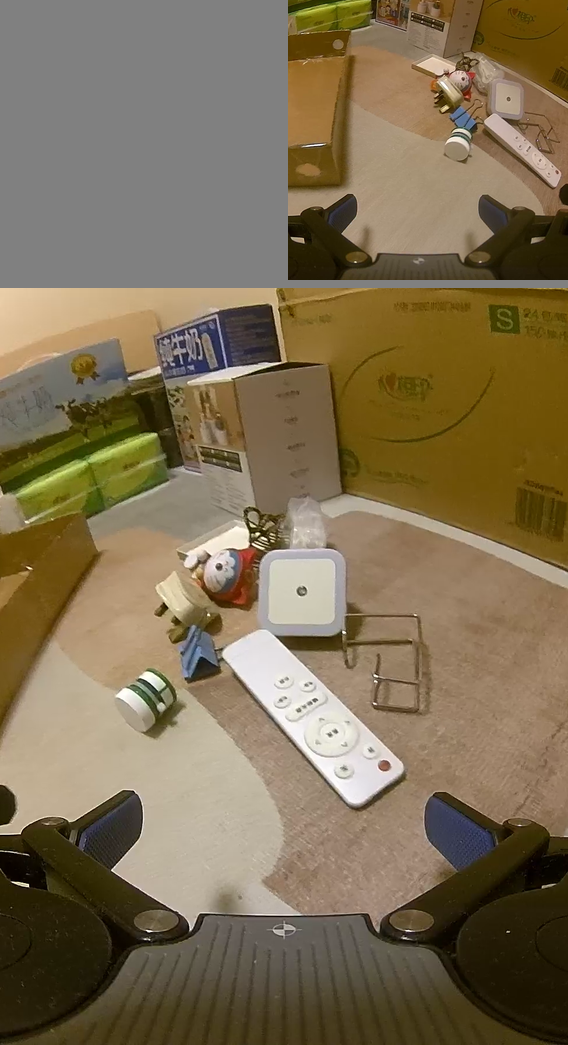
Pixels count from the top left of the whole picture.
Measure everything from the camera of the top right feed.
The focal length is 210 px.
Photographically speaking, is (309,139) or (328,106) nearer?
(309,139)

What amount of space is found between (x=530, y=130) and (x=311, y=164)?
33.7 cm

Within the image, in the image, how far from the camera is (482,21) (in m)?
0.487

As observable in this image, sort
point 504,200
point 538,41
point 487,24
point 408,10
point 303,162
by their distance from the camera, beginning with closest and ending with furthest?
point 303,162 → point 504,200 → point 538,41 → point 487,24 → point 408,10

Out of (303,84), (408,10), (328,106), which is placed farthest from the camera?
(408,10)

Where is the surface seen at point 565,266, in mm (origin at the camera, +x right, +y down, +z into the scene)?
(44, 39, 46)

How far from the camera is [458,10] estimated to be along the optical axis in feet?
1.327

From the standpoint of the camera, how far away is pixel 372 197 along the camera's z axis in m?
0.207

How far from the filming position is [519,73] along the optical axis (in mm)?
505

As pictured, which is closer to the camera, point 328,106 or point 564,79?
point 328,106

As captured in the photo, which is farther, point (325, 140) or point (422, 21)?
point (422, 21)

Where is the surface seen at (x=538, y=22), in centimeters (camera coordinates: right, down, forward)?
(26.9, -28.3, 39.8)

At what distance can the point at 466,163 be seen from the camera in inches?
10.36

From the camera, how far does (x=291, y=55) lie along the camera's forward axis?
371 millimetres

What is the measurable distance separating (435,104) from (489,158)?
4.94 inches

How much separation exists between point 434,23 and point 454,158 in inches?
13.49

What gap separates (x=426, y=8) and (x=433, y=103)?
26.4cm

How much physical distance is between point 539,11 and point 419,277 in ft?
1.799

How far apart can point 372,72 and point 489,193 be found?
302 mm

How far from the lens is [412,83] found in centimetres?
37.4

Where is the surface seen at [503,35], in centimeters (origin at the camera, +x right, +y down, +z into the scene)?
(19.8, -27.3, 47.5)

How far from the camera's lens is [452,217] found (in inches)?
8.20

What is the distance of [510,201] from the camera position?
0.232 meters
